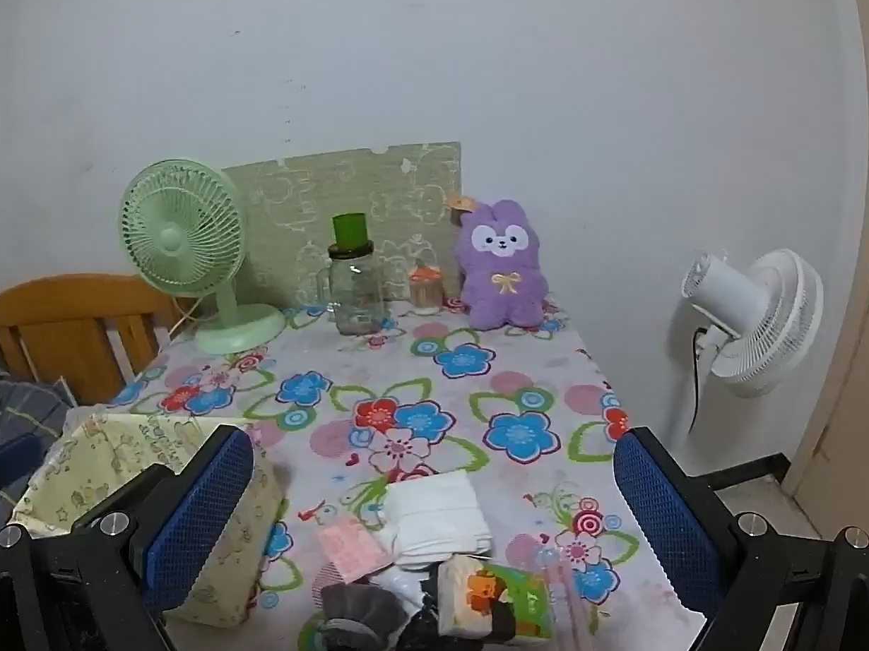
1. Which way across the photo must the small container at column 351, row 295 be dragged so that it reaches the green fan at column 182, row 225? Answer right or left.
left
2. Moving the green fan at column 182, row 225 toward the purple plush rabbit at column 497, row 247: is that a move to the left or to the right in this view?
right
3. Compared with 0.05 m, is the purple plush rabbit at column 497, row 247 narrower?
No
